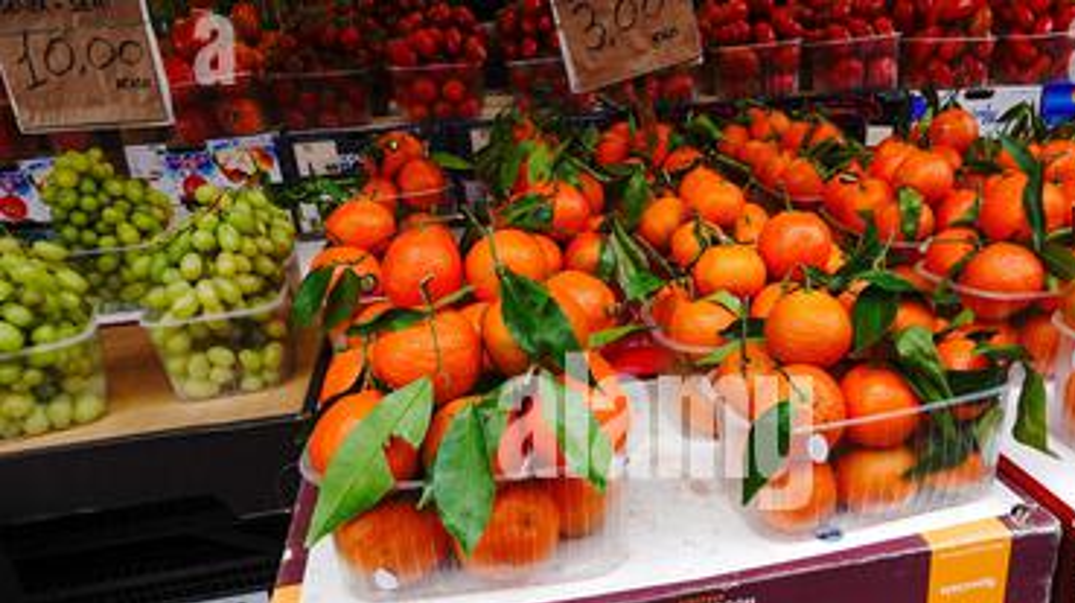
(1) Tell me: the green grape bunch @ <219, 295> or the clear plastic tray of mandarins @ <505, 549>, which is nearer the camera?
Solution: clear plastic tray of mandarins
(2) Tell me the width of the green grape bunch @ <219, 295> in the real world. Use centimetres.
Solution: 13.6
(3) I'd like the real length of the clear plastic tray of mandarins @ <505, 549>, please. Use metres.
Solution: 0.189
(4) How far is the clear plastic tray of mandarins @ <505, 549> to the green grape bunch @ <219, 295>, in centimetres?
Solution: 42.9
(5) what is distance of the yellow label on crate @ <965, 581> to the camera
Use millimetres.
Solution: 910
